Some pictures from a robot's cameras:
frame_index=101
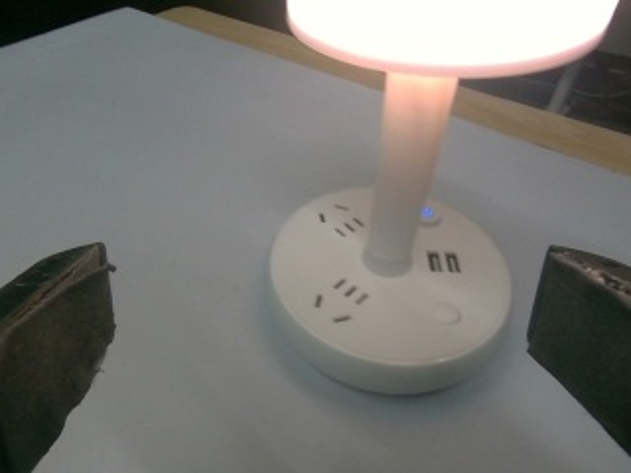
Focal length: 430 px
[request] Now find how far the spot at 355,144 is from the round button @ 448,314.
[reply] 7.1 inches
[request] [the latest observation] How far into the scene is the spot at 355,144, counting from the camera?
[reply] 13.2 inches
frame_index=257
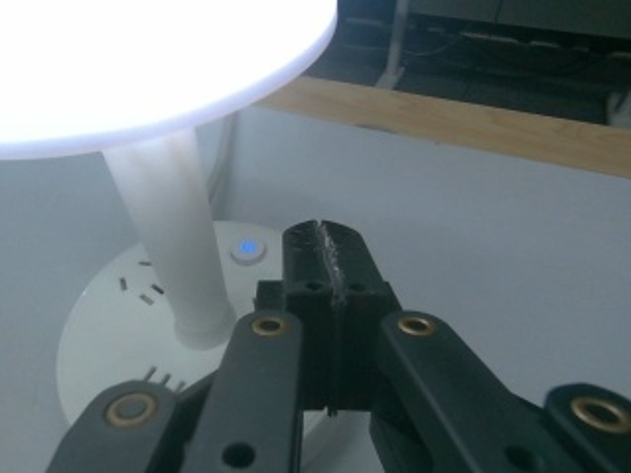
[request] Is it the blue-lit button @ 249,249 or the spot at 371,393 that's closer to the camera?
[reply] The spot at 371,393
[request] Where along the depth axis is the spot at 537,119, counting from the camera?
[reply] 14.5 inches
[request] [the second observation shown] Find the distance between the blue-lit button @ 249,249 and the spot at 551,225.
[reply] 6.8 inches
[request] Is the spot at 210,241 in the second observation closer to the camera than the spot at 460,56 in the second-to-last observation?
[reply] No
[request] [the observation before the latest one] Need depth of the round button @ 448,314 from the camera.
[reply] 7.5 inches
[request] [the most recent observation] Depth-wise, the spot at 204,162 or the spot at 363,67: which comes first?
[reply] The spot at 204,162
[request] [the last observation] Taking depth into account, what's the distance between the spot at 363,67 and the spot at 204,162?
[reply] 60.2 inches
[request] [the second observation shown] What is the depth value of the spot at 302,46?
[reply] 2.7 inches
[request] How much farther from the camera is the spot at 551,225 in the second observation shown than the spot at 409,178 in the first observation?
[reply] 3.4 inches
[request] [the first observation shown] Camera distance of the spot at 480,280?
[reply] 8.1 inches
